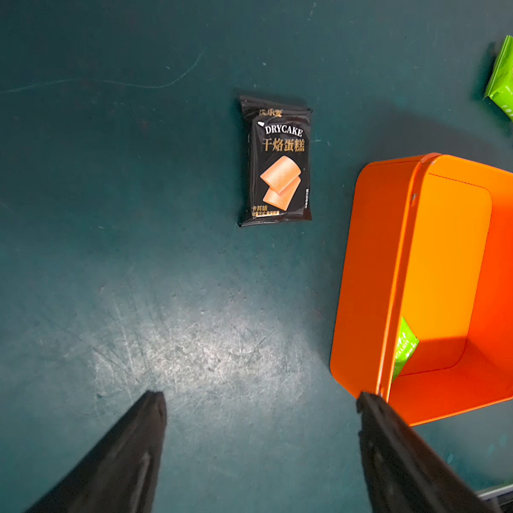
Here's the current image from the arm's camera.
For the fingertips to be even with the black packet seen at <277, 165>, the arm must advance 12.3 centimeters.
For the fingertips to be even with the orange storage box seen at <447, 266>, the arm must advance 18.3 centimeters.
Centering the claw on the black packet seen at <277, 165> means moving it 0.9 centimeters to the right and 5.1 centimeters up.
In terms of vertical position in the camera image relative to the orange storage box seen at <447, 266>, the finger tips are further down.
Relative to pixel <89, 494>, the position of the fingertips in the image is higher.
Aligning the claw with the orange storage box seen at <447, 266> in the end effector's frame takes 18.1 centimeters to the right and 5.3 centimeters down.
